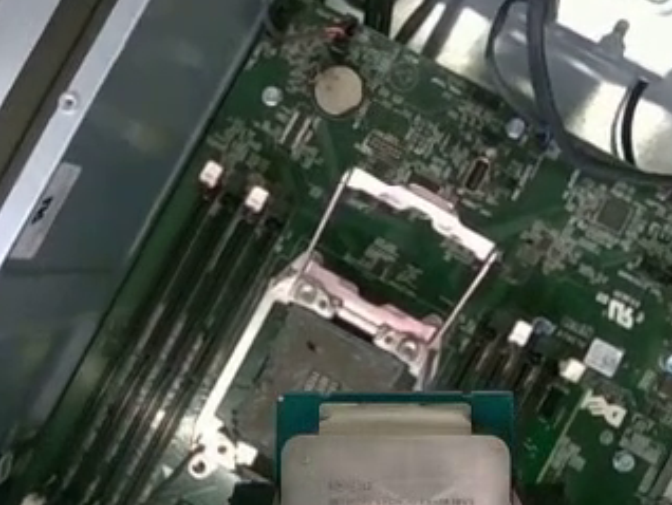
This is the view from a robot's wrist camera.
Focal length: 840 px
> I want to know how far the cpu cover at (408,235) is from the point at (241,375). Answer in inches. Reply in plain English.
The distance from the cpu cover at (408,235) to the point at (241,375) is 3.4 inches.
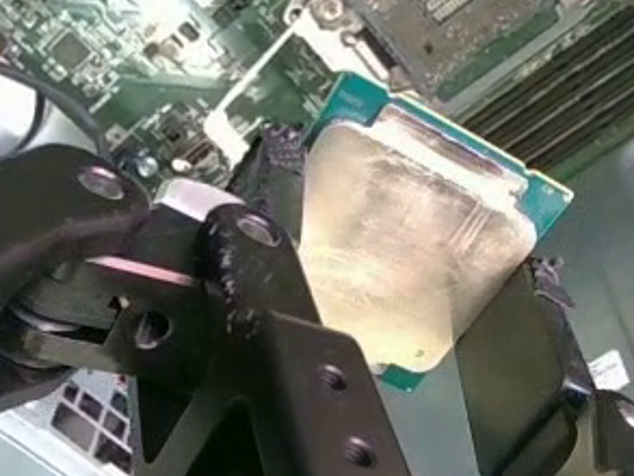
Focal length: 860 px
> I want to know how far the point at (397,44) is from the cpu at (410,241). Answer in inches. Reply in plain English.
The distance from the point at (397,44) to the cpu at (410,241) is 7.3 inches.
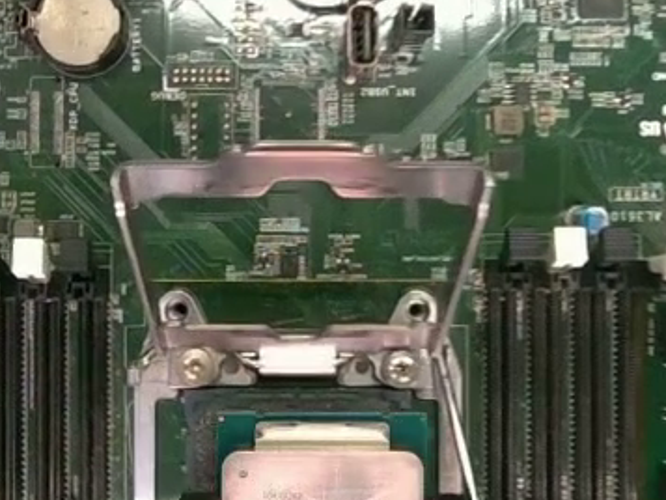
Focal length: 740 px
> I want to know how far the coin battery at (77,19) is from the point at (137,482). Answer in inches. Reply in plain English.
The distance from the coin battery at (77,19) to the point at (137,482) is 4.2 inches.
